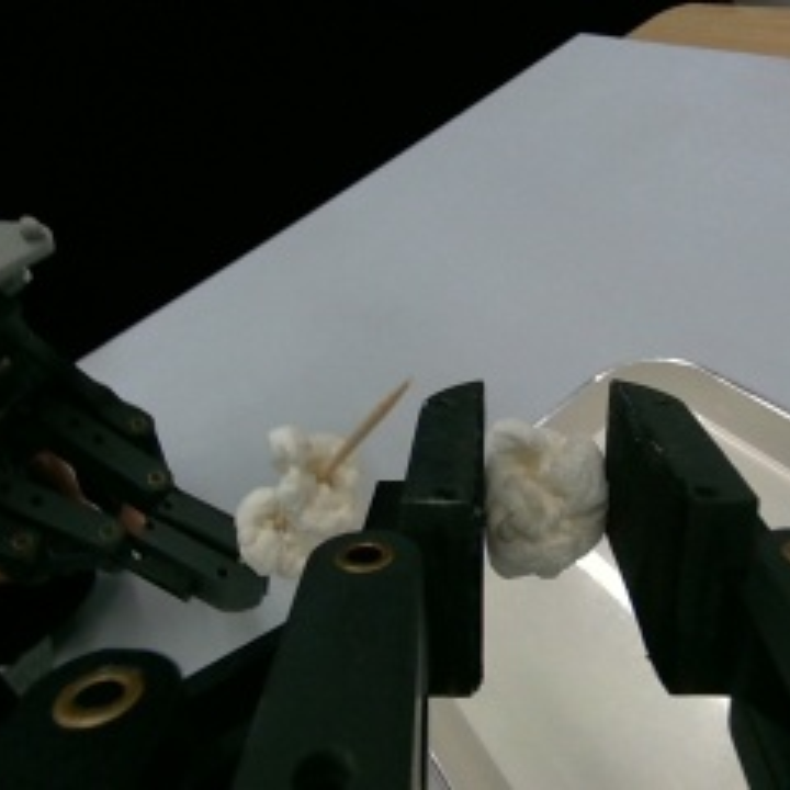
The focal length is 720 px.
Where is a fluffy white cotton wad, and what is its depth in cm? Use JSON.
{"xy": [548, 485], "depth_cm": 9.0}
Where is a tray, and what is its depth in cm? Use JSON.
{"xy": [571, 722], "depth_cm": 20.0}
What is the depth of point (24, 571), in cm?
20.4
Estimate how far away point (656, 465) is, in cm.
7.9
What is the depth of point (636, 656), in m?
0.206
